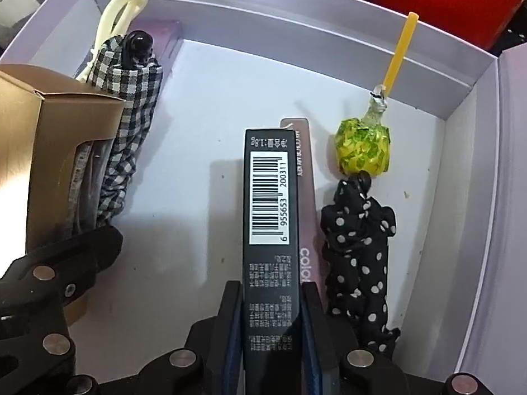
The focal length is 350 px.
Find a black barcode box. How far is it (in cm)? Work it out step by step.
Location: (270, 151)
Edge pixels: (244, 297), (298, 296)
Size in the image = √((298 - 244)² + (297 - 296)²) = 54 px
Actual size ≈ 1.6 cm
Depth = focal length · actual size / size in the image = 350 · 1.6 / 54 = 10.4 cm
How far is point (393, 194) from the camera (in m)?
0.154
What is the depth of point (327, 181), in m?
0.156
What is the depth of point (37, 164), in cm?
8.4
